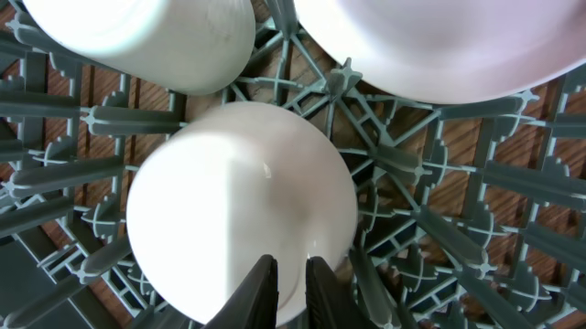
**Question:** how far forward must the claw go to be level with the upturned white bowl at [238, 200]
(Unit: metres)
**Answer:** 0.022 m.

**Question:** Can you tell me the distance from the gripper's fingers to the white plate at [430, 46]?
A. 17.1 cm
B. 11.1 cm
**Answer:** A

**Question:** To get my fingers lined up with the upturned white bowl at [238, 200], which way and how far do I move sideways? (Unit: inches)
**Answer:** Left 0.7 in.

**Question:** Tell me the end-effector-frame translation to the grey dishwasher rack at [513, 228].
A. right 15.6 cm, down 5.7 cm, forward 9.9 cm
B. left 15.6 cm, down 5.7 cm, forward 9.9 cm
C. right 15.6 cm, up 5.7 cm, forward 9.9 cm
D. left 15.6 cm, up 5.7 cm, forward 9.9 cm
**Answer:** A

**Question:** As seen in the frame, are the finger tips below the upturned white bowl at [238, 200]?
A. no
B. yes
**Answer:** B

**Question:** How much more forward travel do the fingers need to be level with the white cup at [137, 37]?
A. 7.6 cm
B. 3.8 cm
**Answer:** B

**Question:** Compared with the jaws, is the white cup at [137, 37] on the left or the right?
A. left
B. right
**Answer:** A

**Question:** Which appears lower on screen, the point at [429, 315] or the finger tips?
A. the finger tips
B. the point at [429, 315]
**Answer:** B

